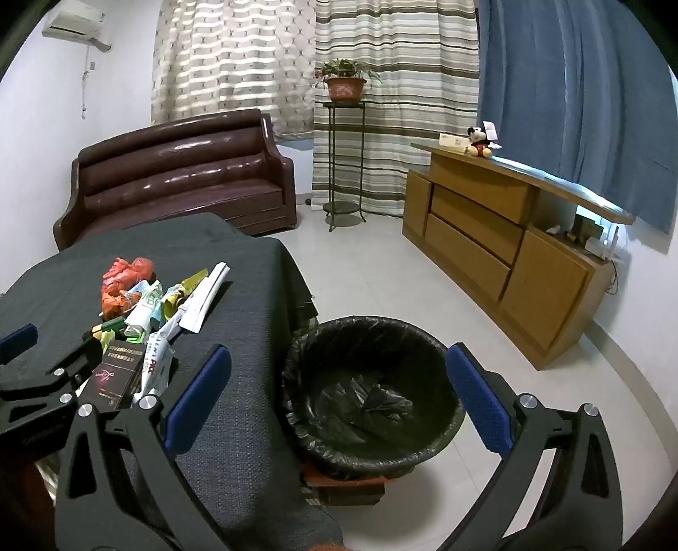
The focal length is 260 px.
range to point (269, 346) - 21.5 cm
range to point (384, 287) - 126.9 cm
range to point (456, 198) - 113.7 cm
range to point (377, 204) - 203.7 cm
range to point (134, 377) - 13.2 cm
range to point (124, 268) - 24.9 cm
